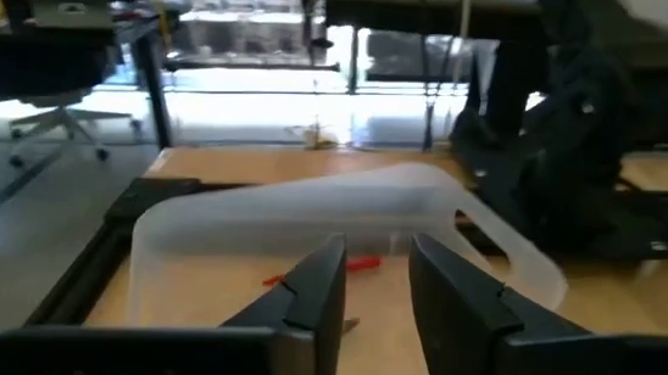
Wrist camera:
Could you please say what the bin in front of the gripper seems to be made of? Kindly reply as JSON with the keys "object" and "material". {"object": "bin", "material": "plastic"}
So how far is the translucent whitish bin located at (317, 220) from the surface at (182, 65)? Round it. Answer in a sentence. A string stretched from the translucent whitish bin located at (317, 220) to the surface at (182, 65) would measure 2.9 m.
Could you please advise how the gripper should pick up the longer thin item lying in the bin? Grip gently across its middle
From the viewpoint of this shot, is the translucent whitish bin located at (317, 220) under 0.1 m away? No.
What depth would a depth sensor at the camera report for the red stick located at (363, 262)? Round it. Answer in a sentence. The depth of the red stick located at (363, 262) is 0.3 m.
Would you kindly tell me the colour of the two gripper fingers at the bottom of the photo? Black
